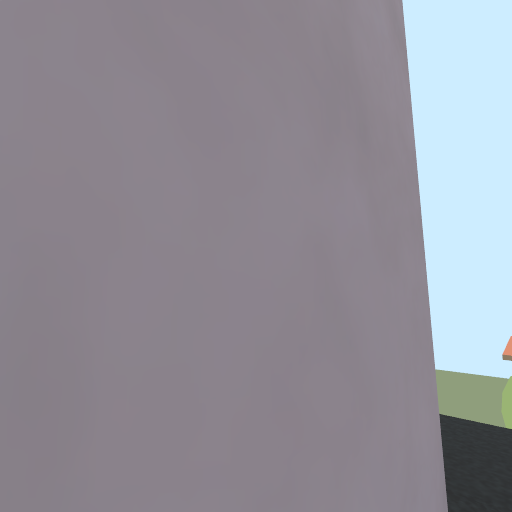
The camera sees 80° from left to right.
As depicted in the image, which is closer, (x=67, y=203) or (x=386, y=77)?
(x=67, y=203)

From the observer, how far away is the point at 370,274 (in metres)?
0.432

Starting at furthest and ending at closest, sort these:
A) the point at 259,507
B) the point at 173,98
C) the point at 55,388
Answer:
the point at 259,507, the point at 173,98, the point at 55,388

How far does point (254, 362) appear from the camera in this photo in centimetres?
23.7

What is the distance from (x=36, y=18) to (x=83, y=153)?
6.6 cm

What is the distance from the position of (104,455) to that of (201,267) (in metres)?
0.114

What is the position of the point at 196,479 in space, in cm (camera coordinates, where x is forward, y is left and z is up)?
(18.8, 3.7, -13.9)

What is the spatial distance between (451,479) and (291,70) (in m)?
3.280

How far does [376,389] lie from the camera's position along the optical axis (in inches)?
16.03

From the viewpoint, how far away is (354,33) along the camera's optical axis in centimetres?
48.5

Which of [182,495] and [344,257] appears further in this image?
[344,257]

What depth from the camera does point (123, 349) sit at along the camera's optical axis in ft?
0.533

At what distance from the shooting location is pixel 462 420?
11.792ft

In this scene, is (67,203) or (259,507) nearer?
(67,203)

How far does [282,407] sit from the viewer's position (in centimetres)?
25.6

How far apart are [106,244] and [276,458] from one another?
0.696 feet

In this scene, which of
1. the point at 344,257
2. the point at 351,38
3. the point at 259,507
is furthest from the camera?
the point at 351,38

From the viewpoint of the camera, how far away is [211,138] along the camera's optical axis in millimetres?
227

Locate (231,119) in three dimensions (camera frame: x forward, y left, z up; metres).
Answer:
(0.245, 0.020, 0.111)

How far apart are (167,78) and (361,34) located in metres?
0.465

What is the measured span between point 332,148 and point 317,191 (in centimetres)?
7.9

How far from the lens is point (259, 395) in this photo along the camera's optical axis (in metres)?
0.237

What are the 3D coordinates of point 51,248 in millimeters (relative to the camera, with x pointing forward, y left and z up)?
(142, 96, 4)
